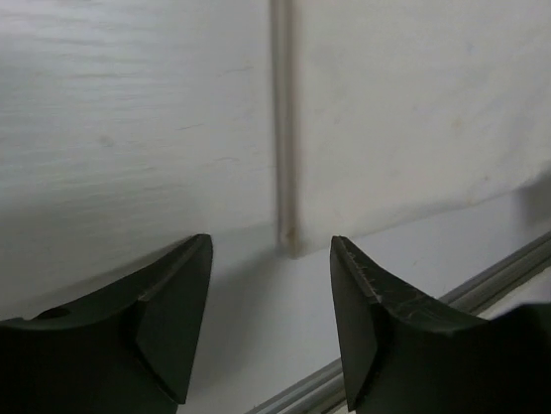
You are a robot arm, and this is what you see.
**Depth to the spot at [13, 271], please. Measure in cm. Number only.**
11.5

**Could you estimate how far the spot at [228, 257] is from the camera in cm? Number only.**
15.6

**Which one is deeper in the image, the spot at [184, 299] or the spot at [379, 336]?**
spot at [184, 299]

